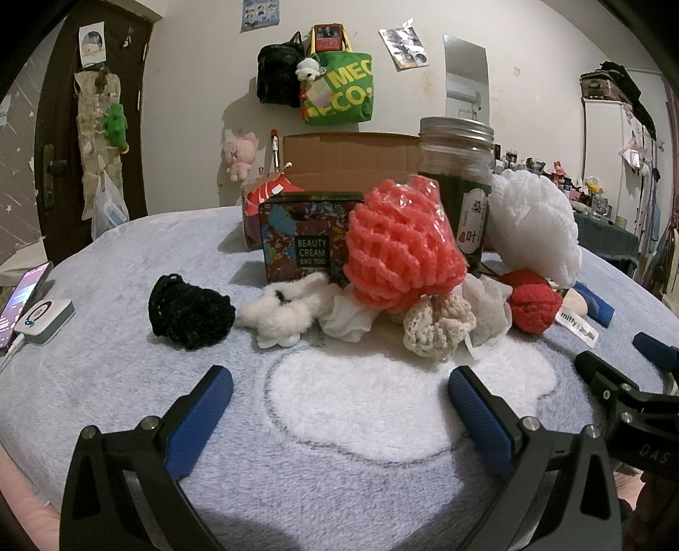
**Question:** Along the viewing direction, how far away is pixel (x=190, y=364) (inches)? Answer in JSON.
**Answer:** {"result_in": 4.5}

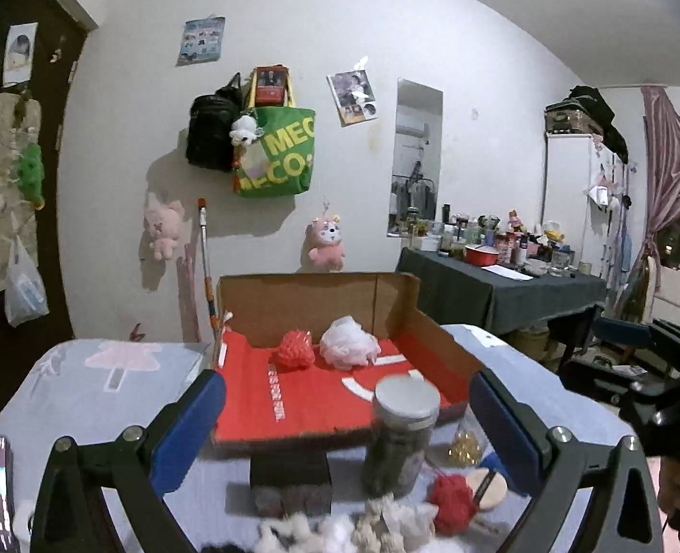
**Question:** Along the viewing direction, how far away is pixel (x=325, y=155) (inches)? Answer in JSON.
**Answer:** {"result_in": 51.4}

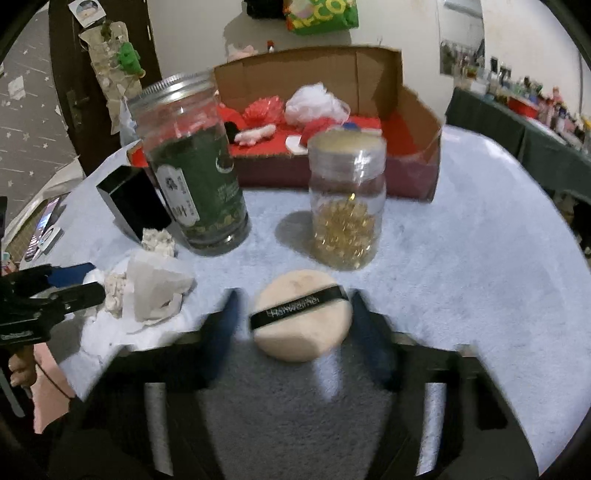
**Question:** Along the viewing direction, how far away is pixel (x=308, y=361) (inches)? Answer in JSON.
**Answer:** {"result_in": 4.0}

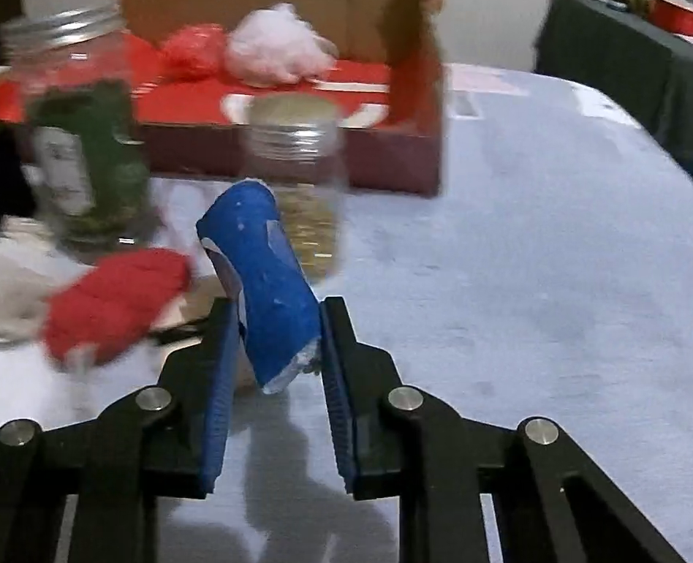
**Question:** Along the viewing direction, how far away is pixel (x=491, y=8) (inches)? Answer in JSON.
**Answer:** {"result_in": 43.6}

